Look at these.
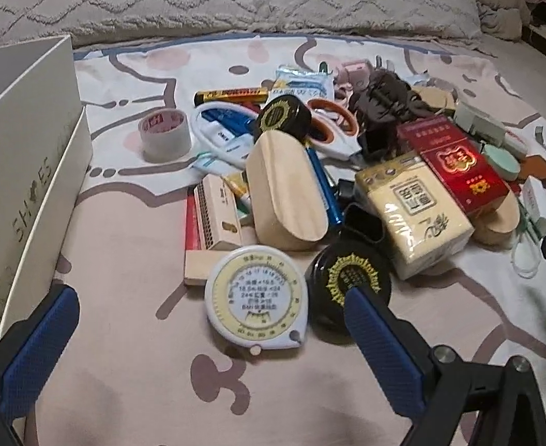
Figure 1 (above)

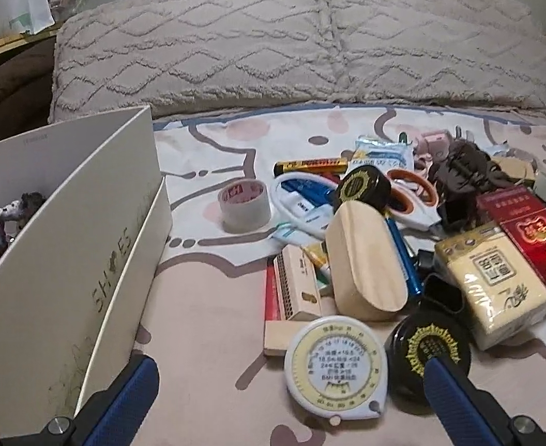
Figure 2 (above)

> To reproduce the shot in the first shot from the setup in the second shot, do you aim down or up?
down
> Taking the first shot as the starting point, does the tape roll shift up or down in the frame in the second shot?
down
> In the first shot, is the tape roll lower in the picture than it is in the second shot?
no
